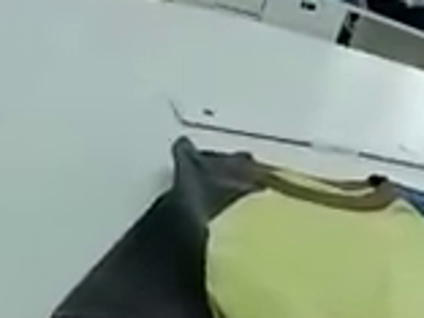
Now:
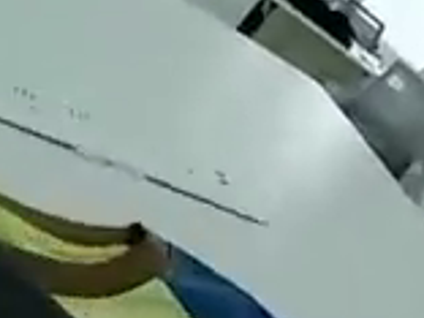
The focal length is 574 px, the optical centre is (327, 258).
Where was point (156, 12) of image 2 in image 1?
[294, 49]
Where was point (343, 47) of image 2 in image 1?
out of view
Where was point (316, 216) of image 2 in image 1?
out of view
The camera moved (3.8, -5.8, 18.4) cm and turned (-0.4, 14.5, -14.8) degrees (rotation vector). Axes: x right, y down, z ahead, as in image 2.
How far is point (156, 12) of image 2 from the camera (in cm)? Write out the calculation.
Same point in image 1: (294, 49)
Lens distortion: too large to triangulate
Estimated depth: about 66.9 cm
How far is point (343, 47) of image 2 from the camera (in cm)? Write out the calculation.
Same point in image 1: out of view, so can't triangulate
Estimated depth: about 269.7 cm
